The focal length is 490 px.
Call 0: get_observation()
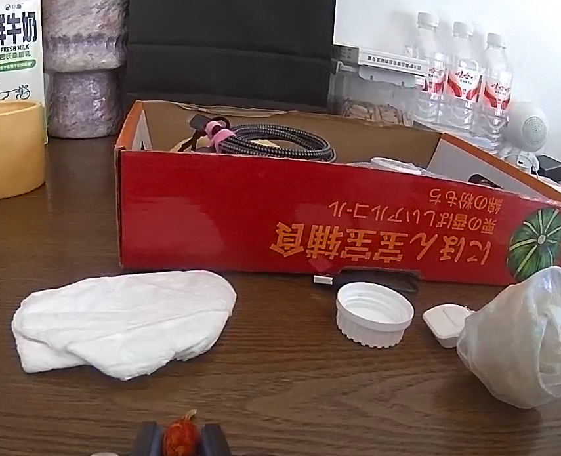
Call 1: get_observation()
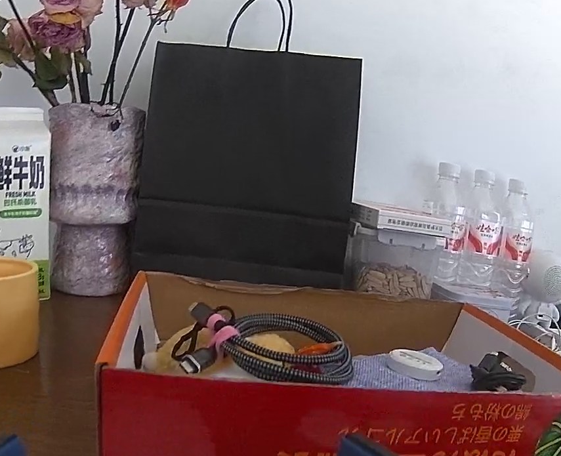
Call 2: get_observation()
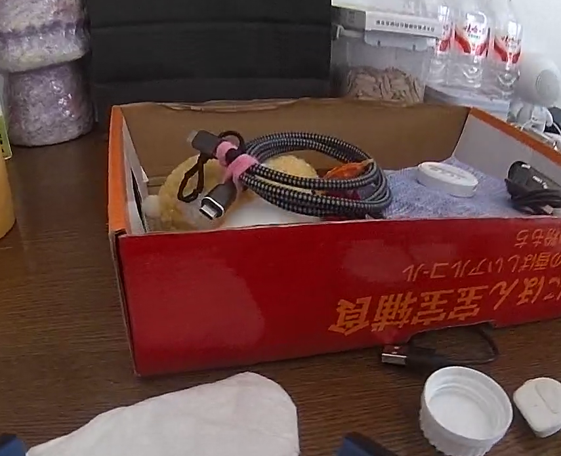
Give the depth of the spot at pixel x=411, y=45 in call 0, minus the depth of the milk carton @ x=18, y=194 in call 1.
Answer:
8.1 inches
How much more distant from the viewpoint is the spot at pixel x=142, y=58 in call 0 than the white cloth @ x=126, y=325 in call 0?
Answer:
approx. 14.8 inches
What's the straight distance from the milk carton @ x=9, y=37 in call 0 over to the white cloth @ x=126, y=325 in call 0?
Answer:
approx. 18.3 inches
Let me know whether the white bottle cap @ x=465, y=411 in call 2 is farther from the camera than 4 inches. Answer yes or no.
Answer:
yes
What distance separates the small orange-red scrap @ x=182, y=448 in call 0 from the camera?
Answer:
approx. 5.7 inches
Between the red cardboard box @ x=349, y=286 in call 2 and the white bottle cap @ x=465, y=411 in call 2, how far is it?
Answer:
approx. 2.9 inches
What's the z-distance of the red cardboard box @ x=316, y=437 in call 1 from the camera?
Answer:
approx. 8.8 inches
